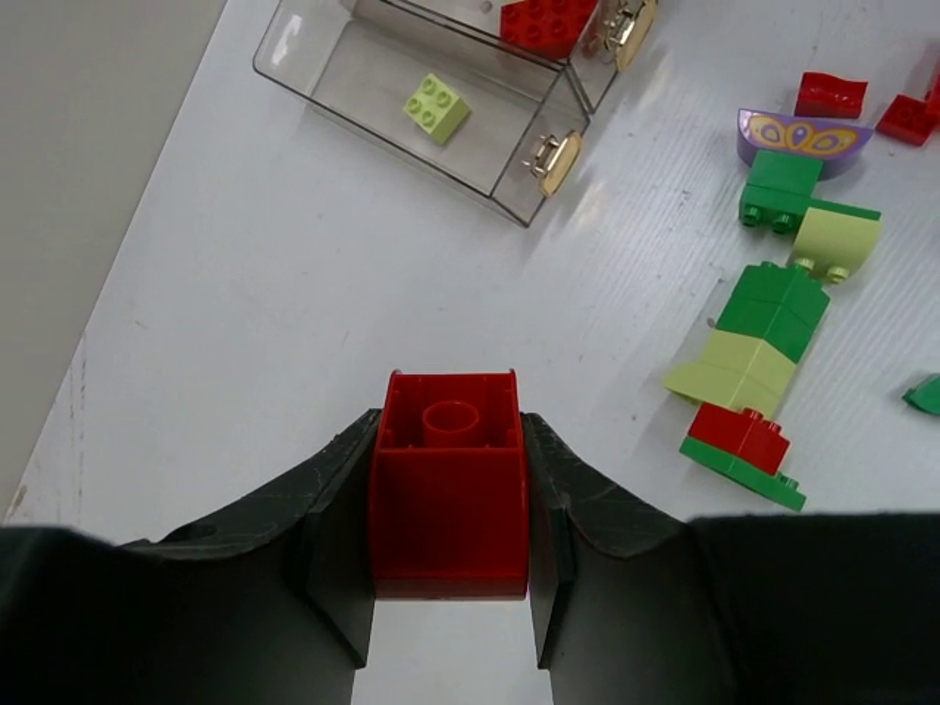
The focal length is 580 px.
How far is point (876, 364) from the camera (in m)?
0.297
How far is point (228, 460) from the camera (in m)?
0.469
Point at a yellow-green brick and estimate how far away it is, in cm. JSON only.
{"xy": [435, 106], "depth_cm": 38.6}
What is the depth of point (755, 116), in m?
0.297
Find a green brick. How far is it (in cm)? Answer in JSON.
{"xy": [774, 488], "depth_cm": 27.8}
